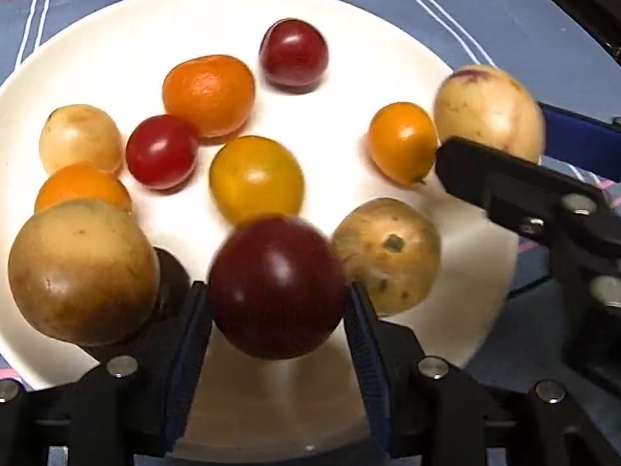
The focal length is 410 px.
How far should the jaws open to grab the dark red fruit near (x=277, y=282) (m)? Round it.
roughly 0.04 m

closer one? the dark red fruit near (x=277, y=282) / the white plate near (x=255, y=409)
the dark red fruit

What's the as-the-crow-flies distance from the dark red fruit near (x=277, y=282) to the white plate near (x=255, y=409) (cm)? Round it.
roughly 5 cm

